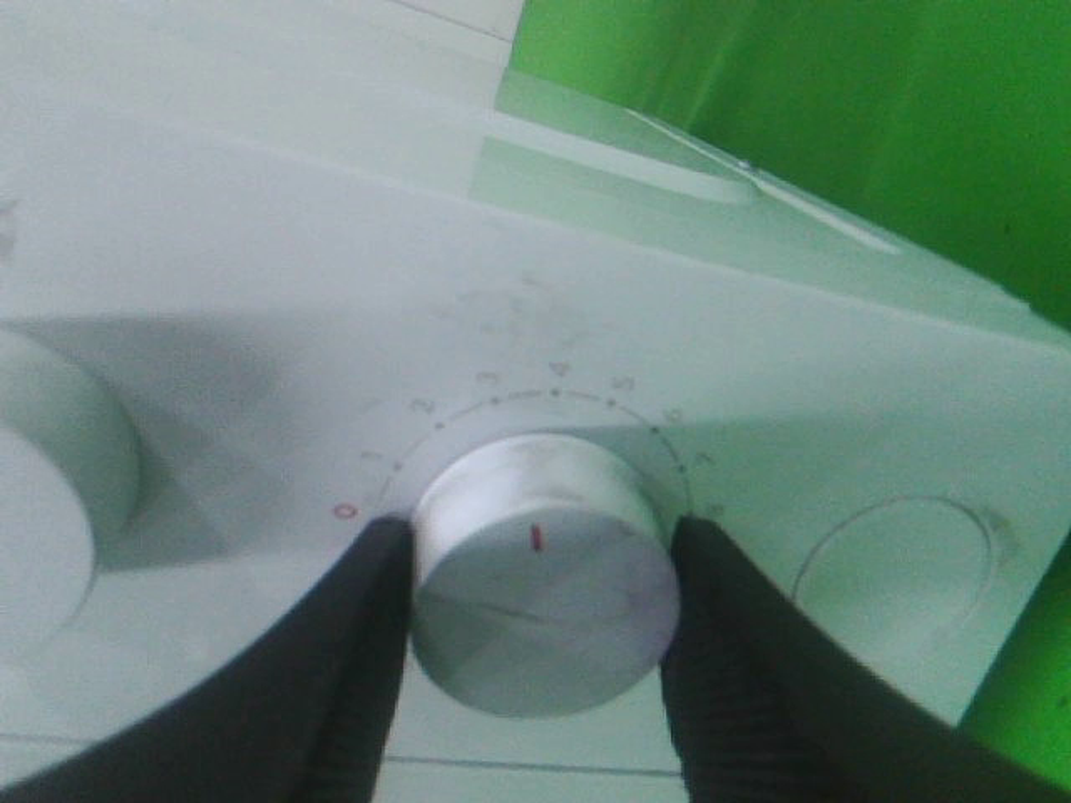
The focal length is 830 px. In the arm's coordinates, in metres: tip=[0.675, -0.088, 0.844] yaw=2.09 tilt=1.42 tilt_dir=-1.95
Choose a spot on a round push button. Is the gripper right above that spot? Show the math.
Round push button: at (904, 577)
Going straight down, the gripper lands at: (879, 613)
Error right in the picture: about 0.002 m
Error up in the picture: about 0.005 m
Picture right, in the arm's axes = (cos(yaw), sin(yaw)) = (cos(2.09), sin(2.09)) = (-0.496, 0.868)
Picture up, in the arm's axes = (-sin(yaw), cos(yaw)) = (-0.868, -0.496)
Move = error right * picture right + error up * picture up = 0.002 * (-0.496, 0.868) + 0.005 * (-0.868, -0.496) = (-0.005, -0.001) m
Goal = tip + move = (0.675, -0.088) + (-0.005, -0.001) = (0.670, -0.089) m
Distance to move = sqrt((-0.005)^2 + (-0.001)^2) = 0.005 m
Lined up (within 0.02 m)? 0.005 < 0.02, so yes
